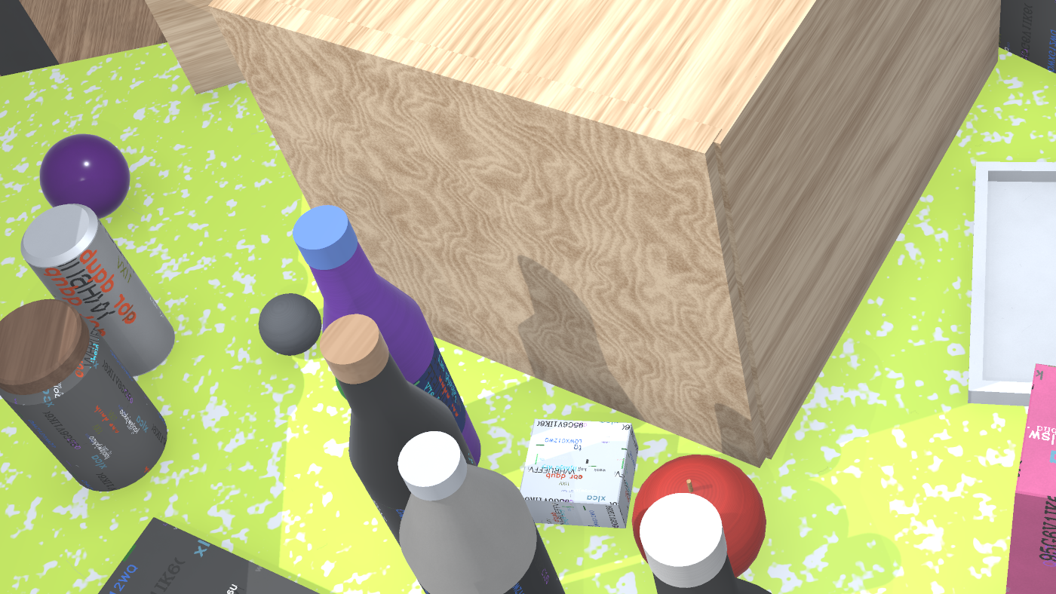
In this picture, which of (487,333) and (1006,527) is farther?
(487,333)

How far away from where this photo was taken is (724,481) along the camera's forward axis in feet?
2.644

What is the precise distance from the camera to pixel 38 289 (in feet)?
3.629

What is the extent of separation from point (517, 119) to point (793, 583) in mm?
314

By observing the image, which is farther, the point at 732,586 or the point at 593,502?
the point at 593,502

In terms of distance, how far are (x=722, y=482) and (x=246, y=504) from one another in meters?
0.324

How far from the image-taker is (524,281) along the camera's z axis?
0.859 meters

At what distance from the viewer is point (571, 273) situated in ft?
2.692

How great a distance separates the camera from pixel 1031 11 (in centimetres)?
99.7

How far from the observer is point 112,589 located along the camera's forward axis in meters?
0.906

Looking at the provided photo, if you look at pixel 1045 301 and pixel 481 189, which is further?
pixel 1045 301

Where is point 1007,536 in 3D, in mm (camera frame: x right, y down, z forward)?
(270, 135, 821)

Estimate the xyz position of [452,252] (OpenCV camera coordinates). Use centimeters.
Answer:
(-4.5, -2.7, 88.2)

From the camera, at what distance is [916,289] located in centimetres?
93.6

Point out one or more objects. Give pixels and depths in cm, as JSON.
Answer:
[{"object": "ball", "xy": [290, 324], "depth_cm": 98.1}]

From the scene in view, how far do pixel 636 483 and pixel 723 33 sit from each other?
1.002 ft

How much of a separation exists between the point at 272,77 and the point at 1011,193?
486 millimetres

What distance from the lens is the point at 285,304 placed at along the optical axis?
986 mm
